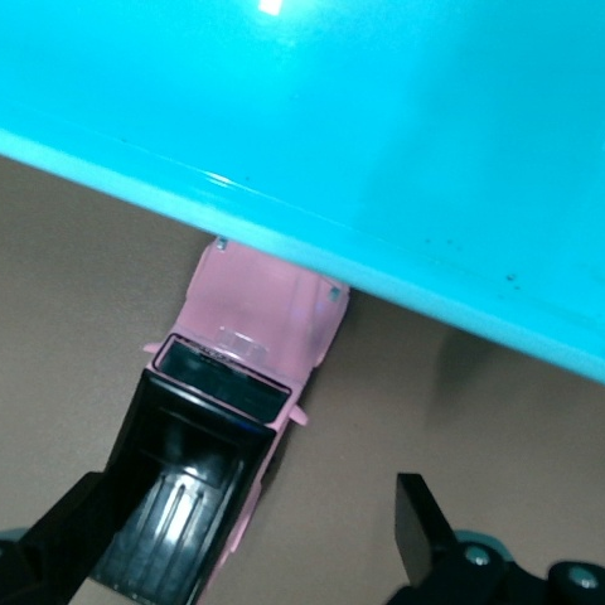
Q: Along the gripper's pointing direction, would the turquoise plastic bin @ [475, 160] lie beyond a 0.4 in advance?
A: yes
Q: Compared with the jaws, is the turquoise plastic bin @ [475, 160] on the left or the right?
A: right
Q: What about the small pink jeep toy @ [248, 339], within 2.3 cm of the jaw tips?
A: no
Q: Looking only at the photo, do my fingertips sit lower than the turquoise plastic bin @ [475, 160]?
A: yes
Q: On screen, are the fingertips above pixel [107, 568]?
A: yes
